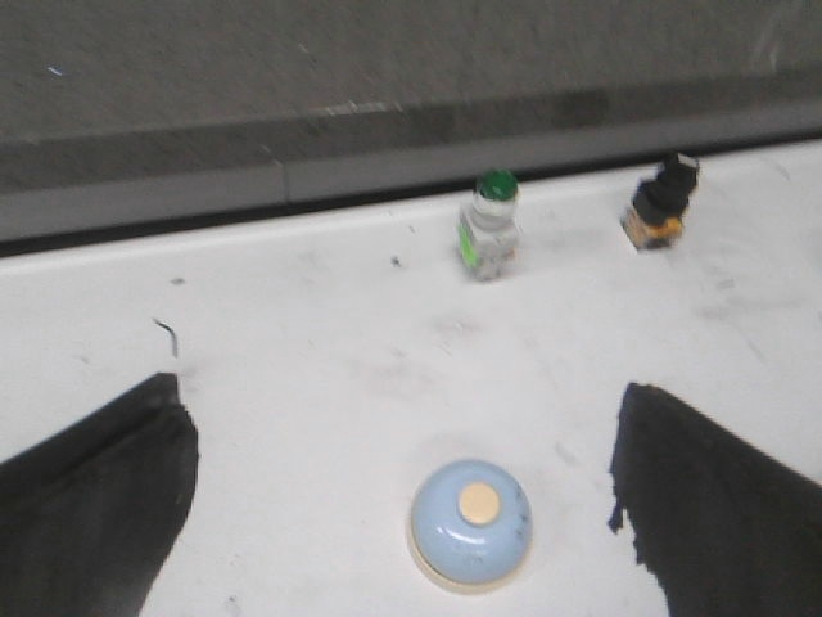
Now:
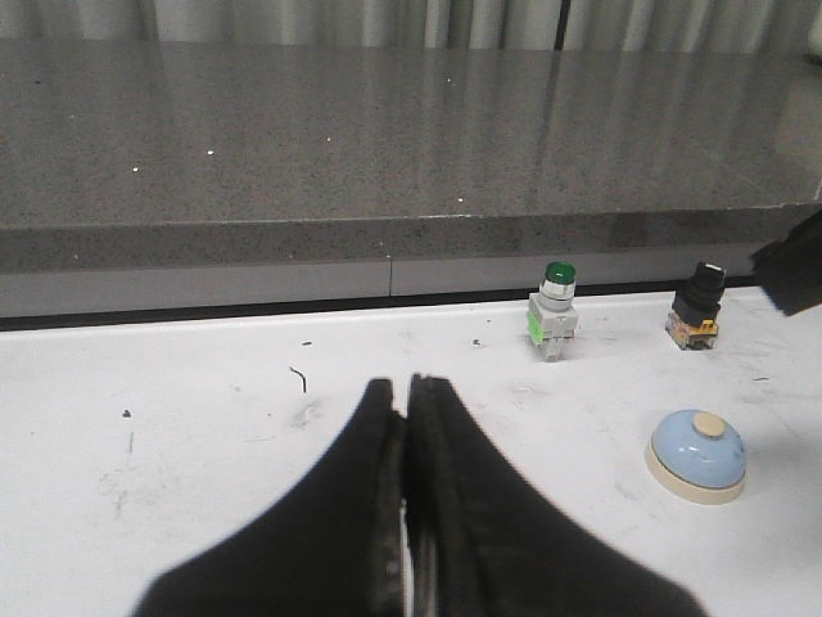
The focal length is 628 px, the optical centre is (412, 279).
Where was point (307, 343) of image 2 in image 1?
[178, 282]
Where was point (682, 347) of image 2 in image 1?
[640, 249]
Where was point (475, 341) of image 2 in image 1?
[395, 259]
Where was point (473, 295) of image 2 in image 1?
[393, 192]
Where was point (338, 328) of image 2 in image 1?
[223, 255]
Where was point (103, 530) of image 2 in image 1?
out of view
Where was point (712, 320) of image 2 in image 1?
[676, 218]
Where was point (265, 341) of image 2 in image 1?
[128, 282]
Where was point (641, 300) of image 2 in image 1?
[594, 183]
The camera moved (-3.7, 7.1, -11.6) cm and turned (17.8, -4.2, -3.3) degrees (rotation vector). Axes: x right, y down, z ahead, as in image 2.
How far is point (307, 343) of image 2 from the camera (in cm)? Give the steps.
Same point in image 1: (178, 282)
Lens distortion: small
Without the rotation = (178, 282) rotated by (-17.8, 4.2, 3.3) degrees = (214, 468)
Disparity in y = 468 - 343 = 125 px
Pixels from centre = 468 - 279 = 189 px
Depth = (focal length * move down - pixels from centre * move ahead) / disparity = (628 * 7.1 - 189 * (-11.6)) / 125 = (4458.8 - (-2192.4)) / 125 = 6651.2 / 125 = 53.2 cm
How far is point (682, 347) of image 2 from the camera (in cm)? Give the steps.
Same point in image 1: (640, 249)
Lens distortion: small
Without the rotation = (640, 249) rotated by (-17.8, 4.2, 3.3) degrees = (700, 466)
Disparity in y = 466 - 347 = 119 px
Pixels from centre = 466 - 279 = 187 px
Depth = (focal length * move down - pixels from centre * move ahead) / disparity = (628 * 7.1 - 187 * (-11.6)) / 119 = (4458.8 - (-2169.2)) / 119 = 6628 / 119 = 55.7 cm
